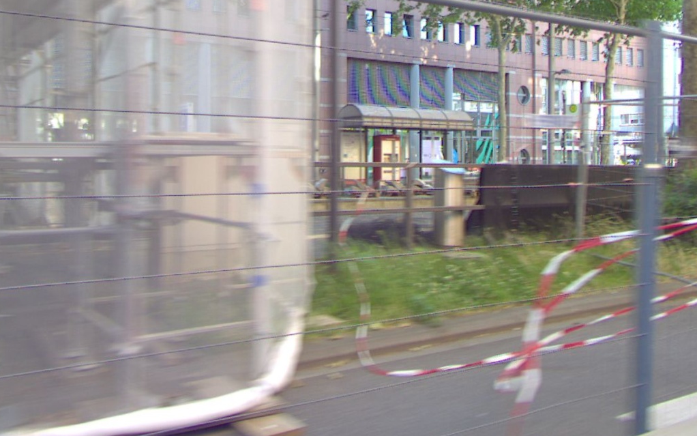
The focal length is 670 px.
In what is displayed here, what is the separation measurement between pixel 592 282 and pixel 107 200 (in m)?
5.52

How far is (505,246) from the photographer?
7785mm

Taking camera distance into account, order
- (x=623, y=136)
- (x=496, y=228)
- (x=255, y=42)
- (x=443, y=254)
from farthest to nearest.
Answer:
(x=496, y=228) → (x=443, y=254) → (x=255, y=42) → (x=623, y=136)

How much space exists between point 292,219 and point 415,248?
2.76 metres

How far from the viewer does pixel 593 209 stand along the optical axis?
953 centimetres

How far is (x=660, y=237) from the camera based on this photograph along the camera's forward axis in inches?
367

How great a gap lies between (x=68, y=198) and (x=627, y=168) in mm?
2560

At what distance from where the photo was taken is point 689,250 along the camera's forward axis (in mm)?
9049

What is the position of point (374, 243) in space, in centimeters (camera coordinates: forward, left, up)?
(740, -26, -26)

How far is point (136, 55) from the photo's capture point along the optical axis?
328 cm

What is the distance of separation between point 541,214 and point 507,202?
0.55 meters

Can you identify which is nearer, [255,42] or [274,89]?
[255,42]

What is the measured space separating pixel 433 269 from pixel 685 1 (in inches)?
221

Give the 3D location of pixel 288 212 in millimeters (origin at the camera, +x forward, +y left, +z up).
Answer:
(5179, 471, 43)

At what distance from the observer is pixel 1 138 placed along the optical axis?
3092mm

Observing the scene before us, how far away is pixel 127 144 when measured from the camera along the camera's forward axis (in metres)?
3.24

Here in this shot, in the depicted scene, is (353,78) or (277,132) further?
(353,78)

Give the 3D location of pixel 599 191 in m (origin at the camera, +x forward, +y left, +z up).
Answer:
(9.86, -3.39, 0.38)

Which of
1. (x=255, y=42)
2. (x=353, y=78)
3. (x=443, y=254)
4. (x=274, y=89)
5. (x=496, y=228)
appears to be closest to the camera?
(x=255, y=42)

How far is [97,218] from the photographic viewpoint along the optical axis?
334 cm

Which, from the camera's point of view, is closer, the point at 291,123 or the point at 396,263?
the point at 291,123

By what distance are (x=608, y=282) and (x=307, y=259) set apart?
3.18 metres

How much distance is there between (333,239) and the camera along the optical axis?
21.7ft
